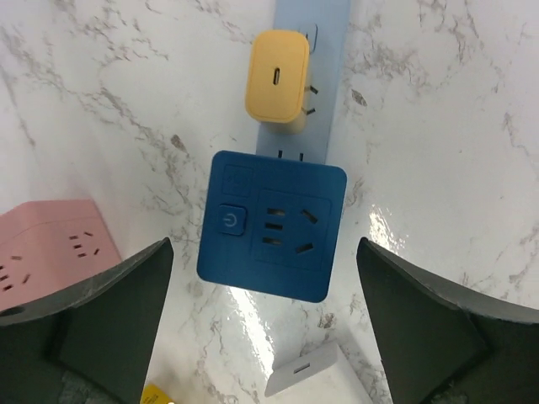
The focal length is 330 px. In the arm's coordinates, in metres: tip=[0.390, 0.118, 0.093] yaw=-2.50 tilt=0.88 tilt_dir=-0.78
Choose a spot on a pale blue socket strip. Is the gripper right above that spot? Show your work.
Pale blue socket strip: at (321, 18)
Where the gripper would land: (263, 248)
Gap right in the picture ≈ 0.026 m
Gap up in the picture ≈ 0.142 m
Picture right, in the arm's axes = (cos(yaw), sin(yaw)) = (cos(-2.50), sin(-2.50)) = (-0.801, -0.598)
Picture up, in the arm's axes = (-sin(yaw), cos(yaw)) = (0.598, -0.801)
Move = gap right · picture right + gap up · picture up = 0.026 · (-0.801, -0.598) + 0.142 · (0.598, -0.801) = (0.064, -0.129) m
New position = tip + move = (0.390, 0.118) + (0.064, -0.129) = (0.454, -0.011) m
Distance to move = √(0.064² + (-0.129)²) = 0.144 m
Lined up (within 0.02 m)? 0.144 ≥ 0.02, so no
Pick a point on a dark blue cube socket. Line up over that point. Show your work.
Dark blue cube socket: at (272, 215)
Where the gripper would land: (263, 248)
Gap right in the picture ≈ 0.006 m
Gap up in the picture ≈ 0.016 m
Picture right, in the arm's axes = (cos(yaw), sin(yaw)) = (cos(-2.50), sin(-2.50)) = (-0.801, -0.598)
Picture up, in the arm's axes = (-sin(yaw), cos(yaw)) = (0.598, -0.801)
Move = gap right · picture right + gap up · picture up = 0.006 · (-0.801, -0.598) + 0.016 · (0.598, -0.801) = (0.005, -0.016) m
New position = tip + move = (0.390, 0.118) + (0.005, -0.016) = (0.395, 0.102) m
Distance to move = √(0.005² + (-0.016)²) = 0.017 m
Lined up to begin with (within 0.02 m)? 0.017 < 0.02, so yes
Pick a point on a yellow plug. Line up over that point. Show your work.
Yellow plug: at (278, 82)
Where the gripper would land: (263, 248)
Gap right in the picture ≈ 0.006 m
Gap up in the picture ≈ 0.078 m
Picture right, in the arm's axes = (cos(yaw), sin(yaw)) = (cos(-2.50), sin(-2.50)) = (-0.801, -0.598)
Picture up, in the arm's axes = (-sin(yaw), cos(yaw)) = (0.598, -0.801)
Move = gap right · picture right + gap up · picture up = 0.006 · (-0.801, -0.598) + 0.078 · (0.598, -0.801) = (0.042, -0.066) m
New position = tip + move = (0.390, 0.118) + (0.042, -0.066) = (0.432, 0.052) m
Distance to move = √(0.042² + (-0.066)²) = 0.078 m
Lined up to begin with (within 0.02 m)? 0.078 ≥ 0.02, so no
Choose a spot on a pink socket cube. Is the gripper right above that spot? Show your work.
Pink socket cube: at (56, 244)
Where the gripper would land: (263, 248)
Gap right in the picture ≈ -0.132 m
Gap up in the picture ≈ -0.004 m
Picture right, in the arm's axes = (cos(yaw), sin(yaw)) = (cos(-2.50), sin(-2.50)) = (-0.801, -0.598)
Picture up, in the arm's axes = (-sin(yaw), cos(yaw)) = (0.598, -0.801)
Move = gap right · picture right + gap up · picture up = -0.132 · (-0.801, -0.598) + (-0.004) · (0.598, -0.801) = (0.103, 0.082) m
New position = tip + move = (0.390, 0.118) + (0.103, 0.082) = (0.493, 0.200) m
Distance to move = √(0.103² + 0.082²) = 0.132 m
Lined up (within 0.02 m)? 0.132 ≥ 0.02, so no
